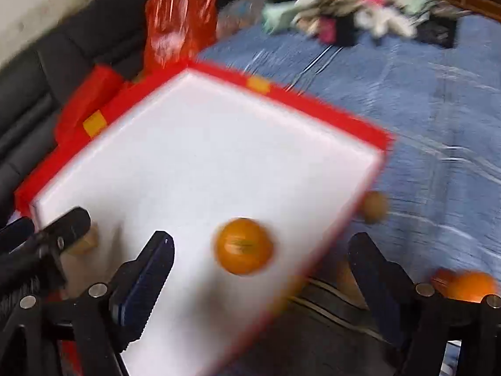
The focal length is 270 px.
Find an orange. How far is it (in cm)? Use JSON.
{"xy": [244, 246], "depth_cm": 14.5}
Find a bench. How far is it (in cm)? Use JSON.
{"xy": [472, 133], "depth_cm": 19.8}
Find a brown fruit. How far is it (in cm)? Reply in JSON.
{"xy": [374, 207], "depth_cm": 15.8}
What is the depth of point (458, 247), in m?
0.139
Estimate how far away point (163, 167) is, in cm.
22.5
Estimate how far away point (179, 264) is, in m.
0.165
